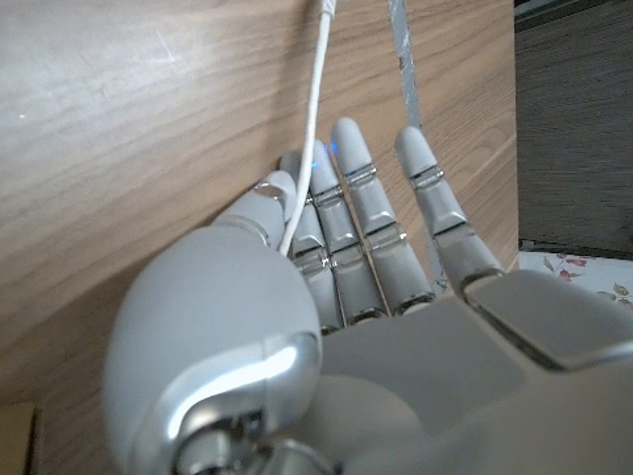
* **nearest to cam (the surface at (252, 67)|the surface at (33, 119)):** the surface at (33, 119)
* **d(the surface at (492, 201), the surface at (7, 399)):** 425 millimeters
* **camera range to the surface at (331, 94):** 178 millimeters
